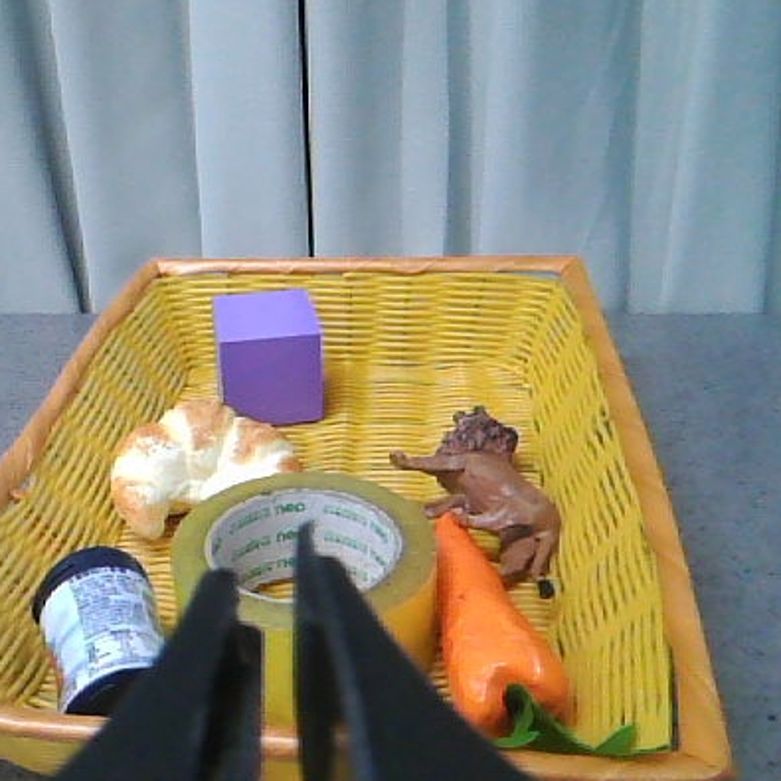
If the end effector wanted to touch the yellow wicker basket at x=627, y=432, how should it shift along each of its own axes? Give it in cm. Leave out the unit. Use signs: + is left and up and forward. (-16.3, -10.9, 30.6)
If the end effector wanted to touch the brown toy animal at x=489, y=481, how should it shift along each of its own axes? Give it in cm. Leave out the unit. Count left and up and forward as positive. (-10.8, -14.5, 32.6)
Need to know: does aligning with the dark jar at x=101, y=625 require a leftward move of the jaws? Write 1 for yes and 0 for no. 1
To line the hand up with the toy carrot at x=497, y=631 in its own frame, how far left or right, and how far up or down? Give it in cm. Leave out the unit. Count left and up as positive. (-8.5, -14.5)
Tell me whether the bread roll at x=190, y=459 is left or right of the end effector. left
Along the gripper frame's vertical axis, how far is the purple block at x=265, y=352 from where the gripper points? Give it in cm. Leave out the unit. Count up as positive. -11.4
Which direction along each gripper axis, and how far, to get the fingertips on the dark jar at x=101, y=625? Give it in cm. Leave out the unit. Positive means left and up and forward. (6.2, -14.8, 21.2)
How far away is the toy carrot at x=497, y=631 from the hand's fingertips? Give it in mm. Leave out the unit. 265
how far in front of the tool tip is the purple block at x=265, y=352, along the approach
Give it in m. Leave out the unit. 0.423
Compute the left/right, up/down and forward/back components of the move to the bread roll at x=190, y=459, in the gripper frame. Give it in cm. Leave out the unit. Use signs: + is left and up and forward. (3.8, -14.6, 35.1)
